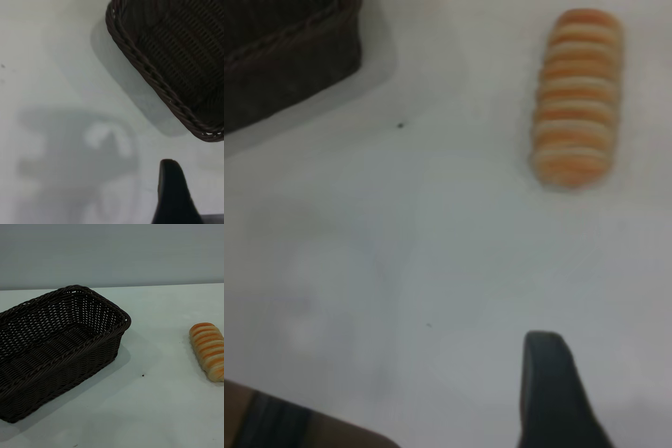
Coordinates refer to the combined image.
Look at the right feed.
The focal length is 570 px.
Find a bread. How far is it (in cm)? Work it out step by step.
Pixel: (576, 97)
Opposite edges: (536, 93), (619, 103)
Size in the image = √((619 − 536)² + (103 − 93)²) = 84 px
Physical size ≈ 6.3 cm
Distance from the camera = focal length × physical size / size in the image = 570 × 6.3 / 84 = 42.8 cm
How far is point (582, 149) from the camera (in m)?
0.415
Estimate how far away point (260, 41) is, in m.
0.434
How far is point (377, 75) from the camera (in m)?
0.519
